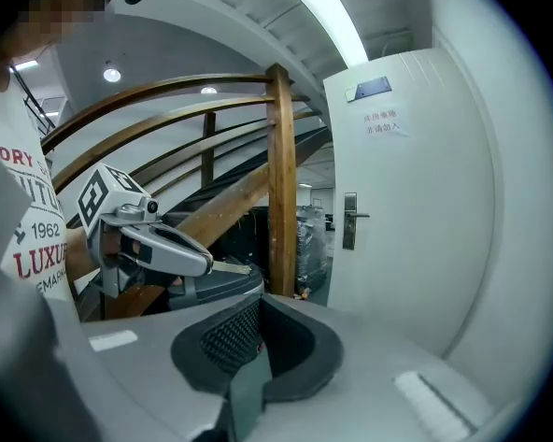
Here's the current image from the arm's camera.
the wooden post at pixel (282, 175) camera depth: 38.3 in
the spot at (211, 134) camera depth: 75.5 in
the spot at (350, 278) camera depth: 32.2 in
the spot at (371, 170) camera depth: 27.5 in
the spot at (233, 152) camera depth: 88.2 in
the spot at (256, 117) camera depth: 96.7 in
